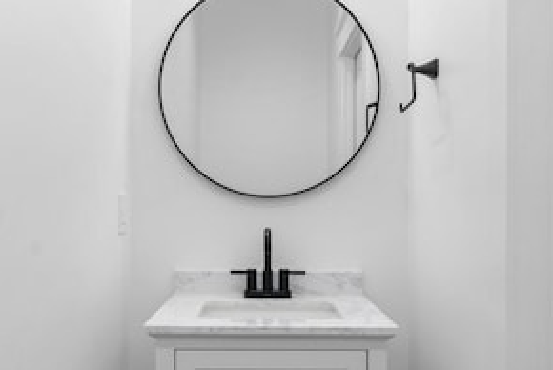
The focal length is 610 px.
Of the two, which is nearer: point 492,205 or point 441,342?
point 492,205

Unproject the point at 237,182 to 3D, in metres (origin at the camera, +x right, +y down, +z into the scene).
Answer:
(-0.13, -0.01, 1.98)

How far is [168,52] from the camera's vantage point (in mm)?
1989

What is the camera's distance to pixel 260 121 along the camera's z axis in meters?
2.00

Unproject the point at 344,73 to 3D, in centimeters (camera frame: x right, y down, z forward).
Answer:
(22, -36, 202)

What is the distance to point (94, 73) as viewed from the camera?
1539 mm

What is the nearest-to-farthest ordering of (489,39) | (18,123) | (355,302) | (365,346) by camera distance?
1. (18,123)
2. (489,39)
3. (365,346)
4. (355,302)

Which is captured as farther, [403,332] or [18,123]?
[403,332]

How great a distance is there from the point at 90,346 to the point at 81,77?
65cm

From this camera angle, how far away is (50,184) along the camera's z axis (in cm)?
119

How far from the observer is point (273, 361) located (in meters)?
1.48

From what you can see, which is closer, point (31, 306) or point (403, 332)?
point (31, 306)

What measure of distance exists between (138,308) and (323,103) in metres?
0.90

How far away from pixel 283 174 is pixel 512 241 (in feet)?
3.18

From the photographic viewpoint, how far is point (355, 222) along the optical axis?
199 cm

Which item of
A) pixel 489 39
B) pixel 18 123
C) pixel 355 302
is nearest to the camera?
pixel 18 123

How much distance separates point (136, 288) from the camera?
1942 mm

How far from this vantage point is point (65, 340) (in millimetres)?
1274

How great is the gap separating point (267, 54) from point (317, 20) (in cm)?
20

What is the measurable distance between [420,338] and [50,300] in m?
1.13

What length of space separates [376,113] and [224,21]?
1.90ft

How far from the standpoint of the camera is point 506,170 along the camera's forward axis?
1.13 meters

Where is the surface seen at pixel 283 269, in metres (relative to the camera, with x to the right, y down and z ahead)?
(0.02, 0.27, 1.91)
